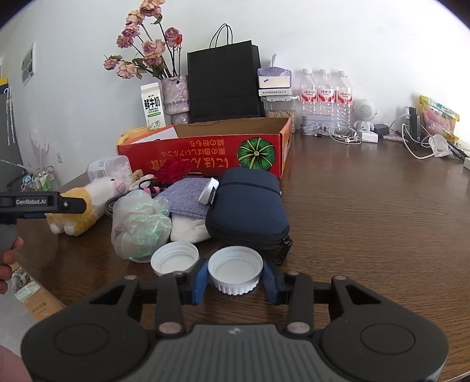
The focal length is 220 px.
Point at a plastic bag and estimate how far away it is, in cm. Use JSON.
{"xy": [141, 230], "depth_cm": 17.3}
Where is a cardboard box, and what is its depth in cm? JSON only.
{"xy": [258, 143], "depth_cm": 30.8}
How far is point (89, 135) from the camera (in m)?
1.082
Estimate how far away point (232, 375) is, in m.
0.039
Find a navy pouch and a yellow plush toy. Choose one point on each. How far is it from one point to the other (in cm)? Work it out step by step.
Navy pouch: at (247, 212), depth ~ 18.0 cm
Yellow plush toy: at (97, 192), depth ~ 25.7 cm
Difference across the image ~ 20.2 cm
Depth difference = 25.7 - 18.0 = 7.7 cm
Straight-line distance = sqrt(difference across the image**2 + depth difference**2) = sqrt(20.2**2 + 7.7**2) = 21.6 cm
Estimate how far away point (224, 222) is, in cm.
16.9
